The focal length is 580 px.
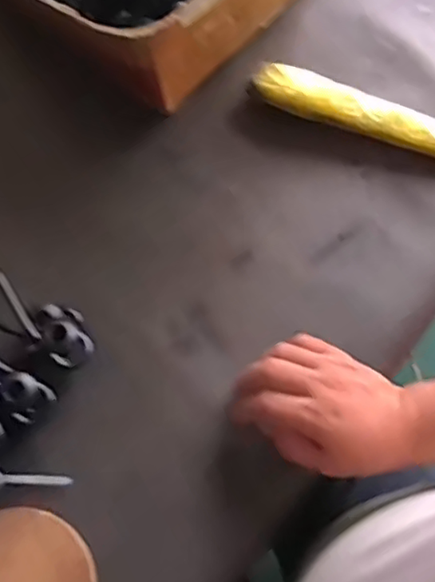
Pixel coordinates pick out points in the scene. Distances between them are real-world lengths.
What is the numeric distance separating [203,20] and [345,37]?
191mm

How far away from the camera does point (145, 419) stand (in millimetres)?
534

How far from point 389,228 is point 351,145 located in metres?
0.100

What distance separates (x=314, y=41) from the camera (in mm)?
629

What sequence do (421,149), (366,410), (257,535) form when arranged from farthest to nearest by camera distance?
(421,149)
(257,535)
(366,410)

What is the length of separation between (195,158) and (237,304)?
0.169m

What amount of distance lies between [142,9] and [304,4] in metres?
0.201

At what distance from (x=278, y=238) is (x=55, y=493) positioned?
290 millimetres

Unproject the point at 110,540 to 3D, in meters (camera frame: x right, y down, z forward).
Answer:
(-0.083, 0.191, 0.507)

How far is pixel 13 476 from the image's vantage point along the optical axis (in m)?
0.498

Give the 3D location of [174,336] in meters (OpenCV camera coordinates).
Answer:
(-0.039, 0.038, 0.553)

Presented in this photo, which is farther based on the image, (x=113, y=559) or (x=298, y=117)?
(x=298, y=117)

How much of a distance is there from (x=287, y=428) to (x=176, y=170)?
0.938ft

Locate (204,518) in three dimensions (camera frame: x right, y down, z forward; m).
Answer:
(-0.009, 0.181, 0.522)

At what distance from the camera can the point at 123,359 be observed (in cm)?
54.3

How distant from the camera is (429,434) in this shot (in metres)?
0.470

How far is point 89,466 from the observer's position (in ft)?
1.701

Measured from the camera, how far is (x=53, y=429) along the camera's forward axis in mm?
516

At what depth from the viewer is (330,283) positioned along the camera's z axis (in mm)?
553

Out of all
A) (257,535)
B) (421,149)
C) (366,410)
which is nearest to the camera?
(366,410)

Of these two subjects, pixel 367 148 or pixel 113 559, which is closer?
pixel 113 559

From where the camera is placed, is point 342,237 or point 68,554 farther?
point 342,237

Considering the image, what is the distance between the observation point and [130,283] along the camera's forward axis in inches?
22.51
